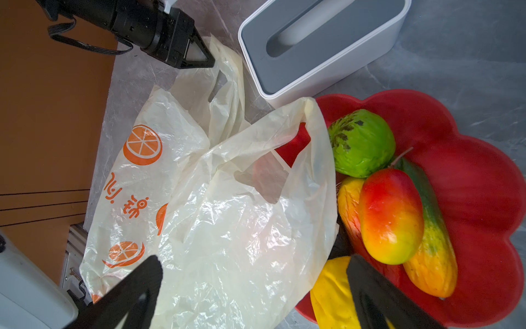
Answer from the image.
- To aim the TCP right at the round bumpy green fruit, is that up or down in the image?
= up
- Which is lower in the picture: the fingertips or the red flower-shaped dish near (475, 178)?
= the fingertips
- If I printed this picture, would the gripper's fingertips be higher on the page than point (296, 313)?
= yes
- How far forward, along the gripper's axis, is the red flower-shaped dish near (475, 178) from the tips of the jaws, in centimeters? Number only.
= 8.4
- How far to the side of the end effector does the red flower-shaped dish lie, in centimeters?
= right by 20.8
